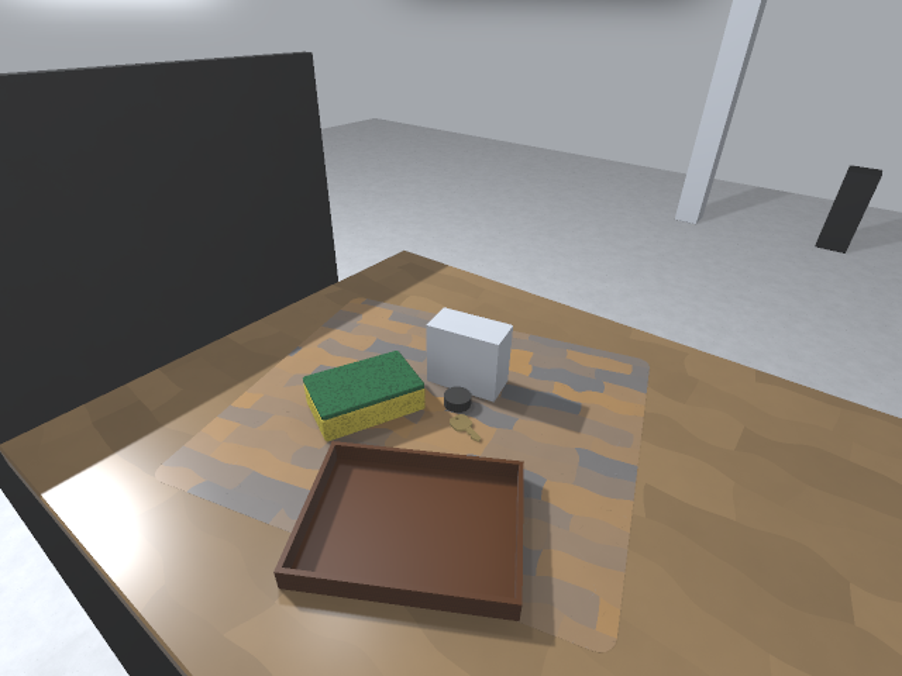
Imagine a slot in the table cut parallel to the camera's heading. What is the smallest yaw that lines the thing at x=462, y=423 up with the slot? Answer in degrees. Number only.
36
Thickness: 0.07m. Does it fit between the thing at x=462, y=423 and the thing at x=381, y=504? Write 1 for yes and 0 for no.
0
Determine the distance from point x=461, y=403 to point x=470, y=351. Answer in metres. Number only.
0.06
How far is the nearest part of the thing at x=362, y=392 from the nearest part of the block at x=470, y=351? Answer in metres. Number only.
0.02
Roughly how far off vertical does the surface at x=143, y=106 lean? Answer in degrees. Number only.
0
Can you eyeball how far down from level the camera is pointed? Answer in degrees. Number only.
33
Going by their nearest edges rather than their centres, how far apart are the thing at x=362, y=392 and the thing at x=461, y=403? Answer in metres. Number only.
0.02
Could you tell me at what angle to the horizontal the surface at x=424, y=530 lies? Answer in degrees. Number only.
0
